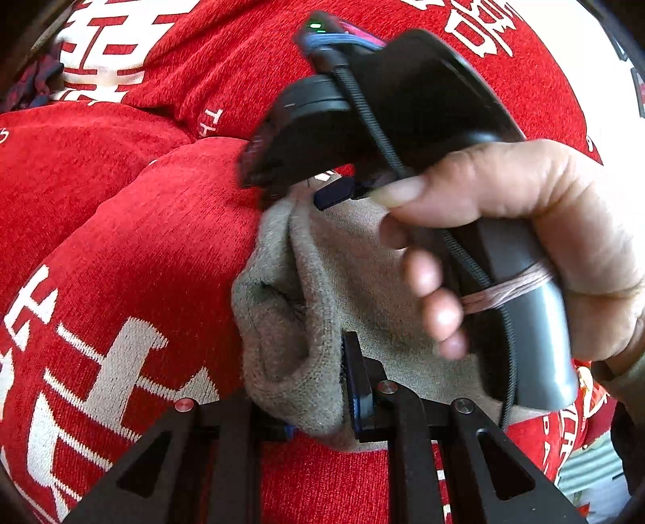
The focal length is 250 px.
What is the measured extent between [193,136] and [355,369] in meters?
0.39

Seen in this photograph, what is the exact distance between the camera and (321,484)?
85 millimetres

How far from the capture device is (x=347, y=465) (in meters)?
0.10

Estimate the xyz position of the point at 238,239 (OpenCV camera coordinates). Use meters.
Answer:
(-0.059, -0.025, 0.162)

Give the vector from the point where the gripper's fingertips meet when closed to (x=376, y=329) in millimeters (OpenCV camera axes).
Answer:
(29, -4, 5)

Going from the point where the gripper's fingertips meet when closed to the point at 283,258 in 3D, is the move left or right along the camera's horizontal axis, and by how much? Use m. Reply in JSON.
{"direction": "left", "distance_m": 0.021}

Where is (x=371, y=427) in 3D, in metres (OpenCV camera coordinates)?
(0.014, 0.046, 0.065)

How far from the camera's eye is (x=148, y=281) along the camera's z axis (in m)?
0.11

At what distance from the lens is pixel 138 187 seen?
0.17 meters

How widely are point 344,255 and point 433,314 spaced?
8.4 cm

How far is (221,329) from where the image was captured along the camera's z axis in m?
0.12

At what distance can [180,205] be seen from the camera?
0.16 metres

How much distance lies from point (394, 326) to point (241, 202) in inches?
6.02

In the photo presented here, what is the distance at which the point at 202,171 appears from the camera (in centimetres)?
20.7

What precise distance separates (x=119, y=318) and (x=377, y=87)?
5.62 inches

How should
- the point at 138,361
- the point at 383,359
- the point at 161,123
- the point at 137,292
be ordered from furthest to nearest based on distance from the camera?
1. the point at 161,123
2. the point at 383,359
3. the point at 137,292
4. the point at 138,361

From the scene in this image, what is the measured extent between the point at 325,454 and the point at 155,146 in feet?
1.16

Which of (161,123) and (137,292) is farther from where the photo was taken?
(161,123)

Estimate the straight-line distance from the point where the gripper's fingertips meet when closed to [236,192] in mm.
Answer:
150

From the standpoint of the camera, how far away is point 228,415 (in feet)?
0.21

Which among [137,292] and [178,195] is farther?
[178,195]

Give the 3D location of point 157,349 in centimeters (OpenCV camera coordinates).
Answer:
(-7.6, 3.4, 9.1)

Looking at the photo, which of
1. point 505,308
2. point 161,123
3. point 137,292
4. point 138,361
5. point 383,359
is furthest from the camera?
point 161,123

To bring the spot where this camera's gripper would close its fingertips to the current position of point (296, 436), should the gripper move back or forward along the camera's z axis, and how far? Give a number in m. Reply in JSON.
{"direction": "back", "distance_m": 0.033}

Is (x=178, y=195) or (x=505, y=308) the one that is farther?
(x=178, y=195)

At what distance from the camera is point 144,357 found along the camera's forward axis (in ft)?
0.28
